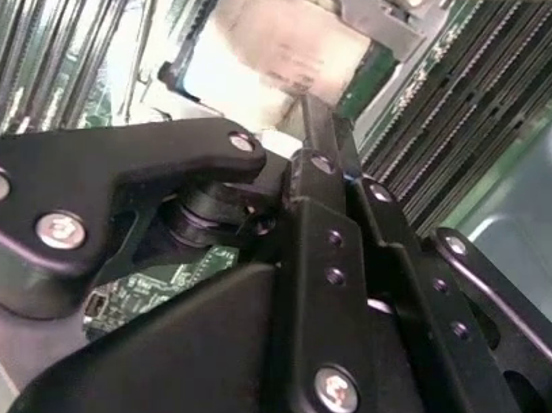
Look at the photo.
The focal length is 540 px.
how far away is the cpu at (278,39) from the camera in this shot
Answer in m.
about 0.145 metres

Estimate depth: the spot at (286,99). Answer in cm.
about 15.7 centimetres

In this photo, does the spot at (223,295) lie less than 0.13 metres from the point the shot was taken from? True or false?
true

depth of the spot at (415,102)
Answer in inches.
about 6.6 inches

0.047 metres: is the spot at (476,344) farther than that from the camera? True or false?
true

